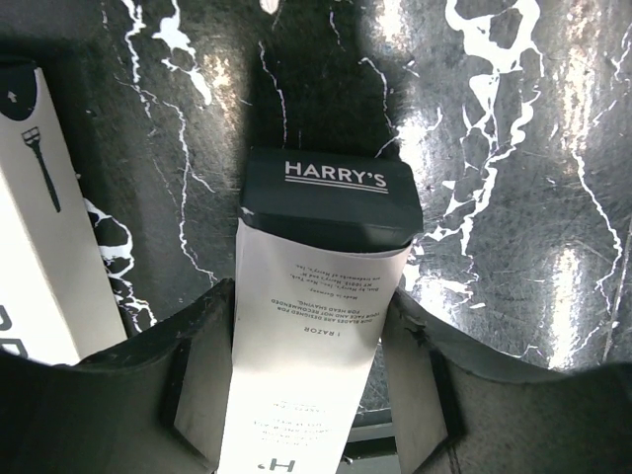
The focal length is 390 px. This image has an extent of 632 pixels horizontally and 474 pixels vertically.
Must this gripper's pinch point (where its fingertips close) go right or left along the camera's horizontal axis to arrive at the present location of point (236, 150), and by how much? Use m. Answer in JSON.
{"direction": "left", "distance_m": 0.026}

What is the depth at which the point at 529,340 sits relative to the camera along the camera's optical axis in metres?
0.179

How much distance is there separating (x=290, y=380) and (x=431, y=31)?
119 mm

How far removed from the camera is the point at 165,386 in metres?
0.070

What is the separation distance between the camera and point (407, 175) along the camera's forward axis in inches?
4.80

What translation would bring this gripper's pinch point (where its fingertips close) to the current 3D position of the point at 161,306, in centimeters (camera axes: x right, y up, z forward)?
(-6.8, -1.0, 2.3)

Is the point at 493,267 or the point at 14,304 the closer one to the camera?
the point at 14,304

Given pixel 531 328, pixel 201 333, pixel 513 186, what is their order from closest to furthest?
pixel 201 333
pixel 513 186
pixel 531 328

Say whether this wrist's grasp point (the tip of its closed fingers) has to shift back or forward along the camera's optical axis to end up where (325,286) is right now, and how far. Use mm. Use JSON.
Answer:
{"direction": "back", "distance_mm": 39}

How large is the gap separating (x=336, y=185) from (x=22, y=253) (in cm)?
9.6

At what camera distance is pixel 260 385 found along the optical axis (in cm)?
13.2

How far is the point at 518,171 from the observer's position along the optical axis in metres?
0.136

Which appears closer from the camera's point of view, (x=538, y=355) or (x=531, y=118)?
(x=531, y=118)

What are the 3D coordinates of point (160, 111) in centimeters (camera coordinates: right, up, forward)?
(-5.2, 4.3, 12.7)

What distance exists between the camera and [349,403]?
138 millimetres

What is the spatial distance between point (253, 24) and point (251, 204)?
0.056 m

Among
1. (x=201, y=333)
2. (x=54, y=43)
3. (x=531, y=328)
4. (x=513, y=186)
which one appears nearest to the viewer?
(x=201, y=333)

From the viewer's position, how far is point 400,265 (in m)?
0.114

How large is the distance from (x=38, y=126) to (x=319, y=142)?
87 mm

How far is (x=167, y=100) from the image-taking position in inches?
4.92

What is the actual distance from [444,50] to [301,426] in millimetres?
136

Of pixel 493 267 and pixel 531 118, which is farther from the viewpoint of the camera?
pixel 493 267

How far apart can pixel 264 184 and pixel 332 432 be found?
0.322 feet

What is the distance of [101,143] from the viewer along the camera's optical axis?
133 mm

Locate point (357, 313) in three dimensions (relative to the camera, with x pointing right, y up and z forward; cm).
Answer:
(1.2, -2.2, 11.7)

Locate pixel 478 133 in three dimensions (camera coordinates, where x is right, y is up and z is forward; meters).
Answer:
(0.054, 0.036, 0.129)

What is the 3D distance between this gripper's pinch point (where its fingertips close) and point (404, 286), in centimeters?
4.2
